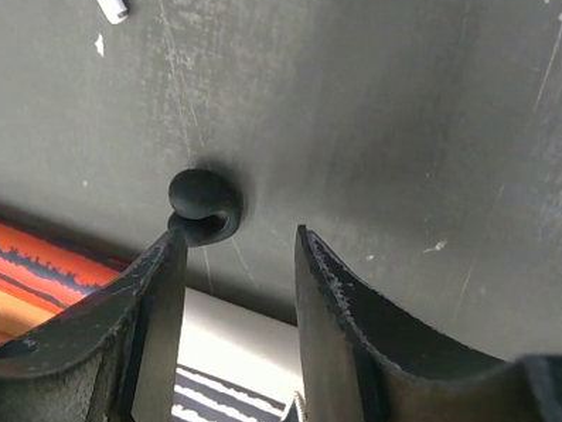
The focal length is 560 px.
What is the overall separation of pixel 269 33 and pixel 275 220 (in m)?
0.056

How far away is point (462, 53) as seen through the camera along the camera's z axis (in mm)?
127

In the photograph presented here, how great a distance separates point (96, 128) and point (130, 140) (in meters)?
0.013

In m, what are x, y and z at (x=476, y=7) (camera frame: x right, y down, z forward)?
(0.043, -0.045, 0.121)

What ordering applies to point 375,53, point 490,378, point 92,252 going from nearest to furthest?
point 490,378 → point 375,53 → point 92,252

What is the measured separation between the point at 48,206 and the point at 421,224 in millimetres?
134

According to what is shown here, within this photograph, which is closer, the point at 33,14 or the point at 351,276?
the point at 351,276

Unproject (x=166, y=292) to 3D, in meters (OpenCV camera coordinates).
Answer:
(-0.021, 0.015, 0.104)

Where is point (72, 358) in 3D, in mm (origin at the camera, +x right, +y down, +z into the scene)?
(-25, 18, 67)

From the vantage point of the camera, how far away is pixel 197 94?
15.7 centimetres

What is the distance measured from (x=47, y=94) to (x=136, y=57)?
4.0cm

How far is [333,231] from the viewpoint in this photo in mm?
163

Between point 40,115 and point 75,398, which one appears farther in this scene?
point 40,115

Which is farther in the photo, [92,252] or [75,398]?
[92,252]

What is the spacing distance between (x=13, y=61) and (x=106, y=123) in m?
0.039

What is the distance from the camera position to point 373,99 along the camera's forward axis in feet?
0.458

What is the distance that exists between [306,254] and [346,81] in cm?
4.7

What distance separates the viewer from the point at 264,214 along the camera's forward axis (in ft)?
0.556

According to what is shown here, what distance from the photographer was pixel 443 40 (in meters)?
0.127

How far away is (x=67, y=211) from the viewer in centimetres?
20.1

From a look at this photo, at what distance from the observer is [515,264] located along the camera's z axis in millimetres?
149

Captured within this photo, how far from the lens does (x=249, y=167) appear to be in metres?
0.163

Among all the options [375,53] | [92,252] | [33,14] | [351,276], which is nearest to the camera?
[351,276]
